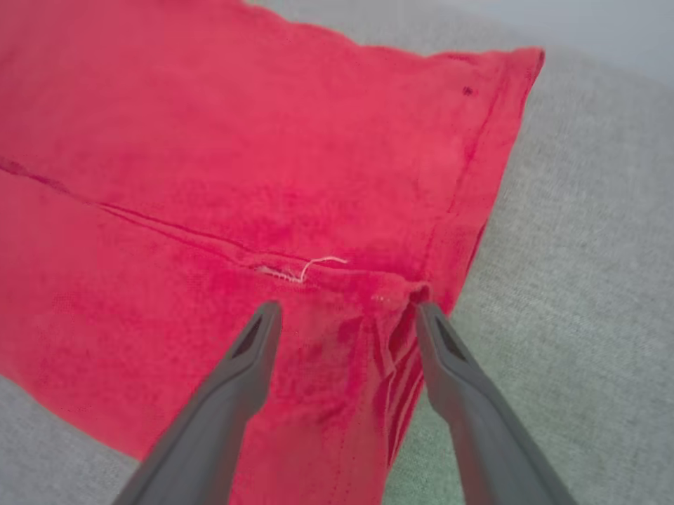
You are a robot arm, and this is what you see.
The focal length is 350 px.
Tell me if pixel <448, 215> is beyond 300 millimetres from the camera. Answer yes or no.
no
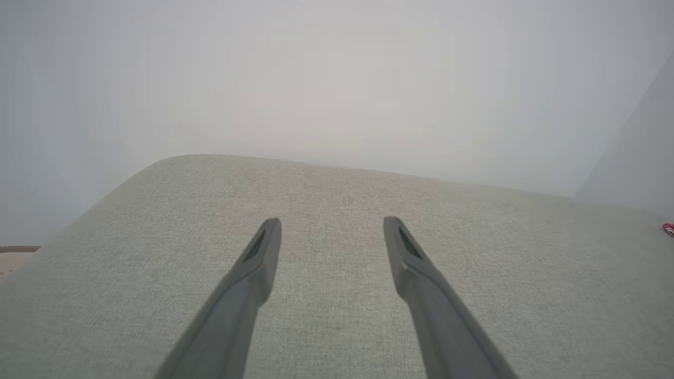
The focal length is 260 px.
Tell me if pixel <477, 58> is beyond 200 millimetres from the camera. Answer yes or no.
yes
